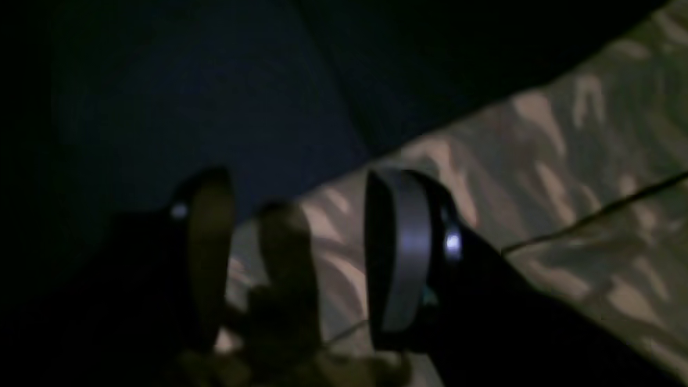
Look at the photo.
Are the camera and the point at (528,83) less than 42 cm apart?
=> Yes
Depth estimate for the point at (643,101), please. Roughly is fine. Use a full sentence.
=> Judging by eye, the point at (643,101) is 24 cm from the camera.
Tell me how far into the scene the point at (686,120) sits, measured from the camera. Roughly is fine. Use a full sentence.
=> The depth at the point at (686,120) is 23 cm.
